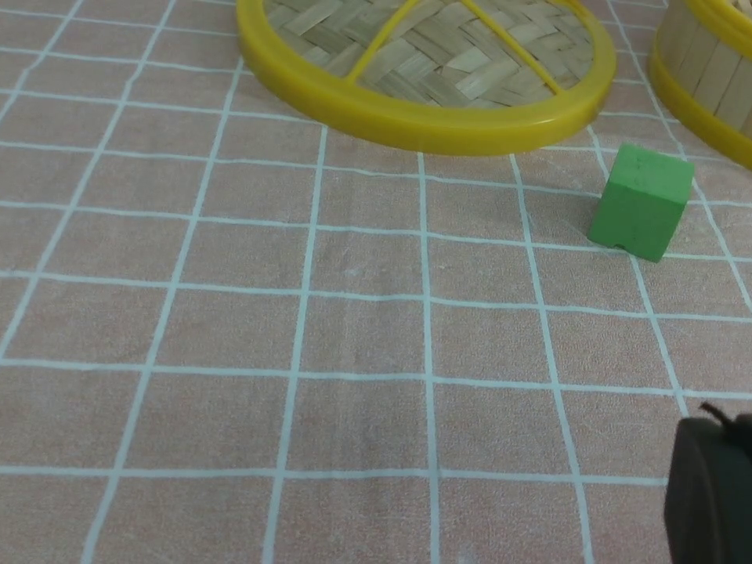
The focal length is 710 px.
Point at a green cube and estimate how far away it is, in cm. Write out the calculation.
Position in the image: (647, 193)
Edges: (626, 250), (660, 153)
Size in the image = √((660 - 626)² + (250 - 153)²) = 103 px
Real size ≈ 4.6 cm
Distance from the camera = focal length · real size / size in the image = 710 · 4.6 / 103 = 31.7 cm
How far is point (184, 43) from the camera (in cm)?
39.2
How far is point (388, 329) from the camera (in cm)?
27.3
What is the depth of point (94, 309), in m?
0.257
